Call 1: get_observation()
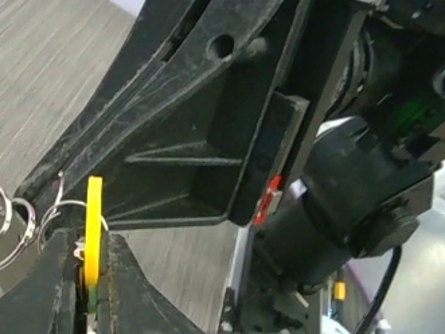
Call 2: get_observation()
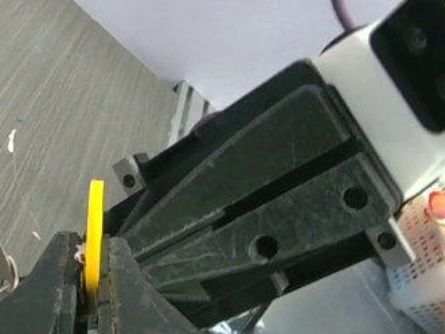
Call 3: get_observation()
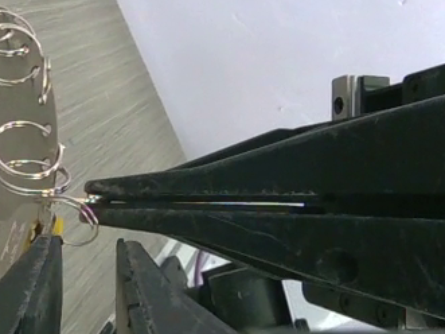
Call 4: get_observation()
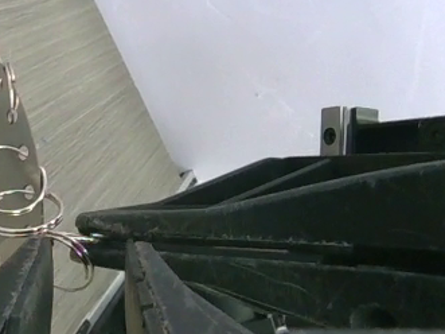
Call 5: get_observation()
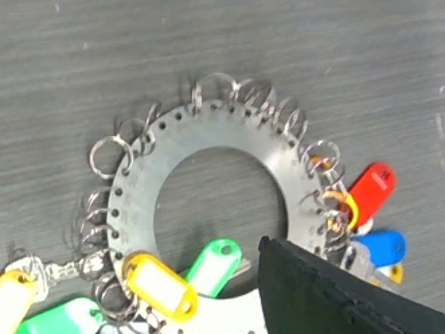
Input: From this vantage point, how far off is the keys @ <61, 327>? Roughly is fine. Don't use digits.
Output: Eleven inches.
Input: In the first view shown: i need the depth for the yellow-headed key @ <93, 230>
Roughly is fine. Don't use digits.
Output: Five inches.
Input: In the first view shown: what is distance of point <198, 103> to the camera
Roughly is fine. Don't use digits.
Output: Eight inches.
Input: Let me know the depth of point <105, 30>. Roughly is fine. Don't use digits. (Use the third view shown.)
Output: Twenty-seven inches.
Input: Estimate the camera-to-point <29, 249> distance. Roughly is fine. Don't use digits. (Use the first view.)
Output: Six inches.
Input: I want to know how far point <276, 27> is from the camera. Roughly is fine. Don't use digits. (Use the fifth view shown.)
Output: Fourteen inches.
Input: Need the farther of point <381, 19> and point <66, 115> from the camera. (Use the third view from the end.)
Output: Point <381, 19>.
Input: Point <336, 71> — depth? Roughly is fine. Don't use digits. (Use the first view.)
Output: Eight inches.
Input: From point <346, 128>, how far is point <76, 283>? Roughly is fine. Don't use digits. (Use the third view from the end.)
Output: Fifteen inches.
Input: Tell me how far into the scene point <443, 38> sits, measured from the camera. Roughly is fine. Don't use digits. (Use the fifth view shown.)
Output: Seventeen inches.
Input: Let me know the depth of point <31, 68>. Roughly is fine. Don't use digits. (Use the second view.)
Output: Twenty-one inches.
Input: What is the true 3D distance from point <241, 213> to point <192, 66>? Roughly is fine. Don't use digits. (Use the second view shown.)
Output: Twenty-three inches.
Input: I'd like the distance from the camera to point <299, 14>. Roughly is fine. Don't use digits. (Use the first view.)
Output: Eight inches.
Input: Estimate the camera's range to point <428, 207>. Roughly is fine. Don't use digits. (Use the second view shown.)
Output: Thirty-four inches.
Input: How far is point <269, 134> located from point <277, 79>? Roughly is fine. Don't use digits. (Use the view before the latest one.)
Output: Three inches.
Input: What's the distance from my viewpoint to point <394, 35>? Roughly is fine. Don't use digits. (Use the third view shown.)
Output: Twenty-nine inches.
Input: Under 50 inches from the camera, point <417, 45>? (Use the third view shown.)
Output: Yep.
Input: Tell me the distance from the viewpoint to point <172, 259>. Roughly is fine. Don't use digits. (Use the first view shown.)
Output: Eighteen inches.
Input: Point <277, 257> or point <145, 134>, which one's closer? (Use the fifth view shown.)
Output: Point <277, 257>.
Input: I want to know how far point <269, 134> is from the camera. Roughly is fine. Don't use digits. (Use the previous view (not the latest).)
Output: Thirty-one inches.
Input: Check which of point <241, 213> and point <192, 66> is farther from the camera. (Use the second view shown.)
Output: Point <192, 66>.
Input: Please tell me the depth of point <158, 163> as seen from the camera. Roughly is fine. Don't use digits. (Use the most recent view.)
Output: Thirteen inches.
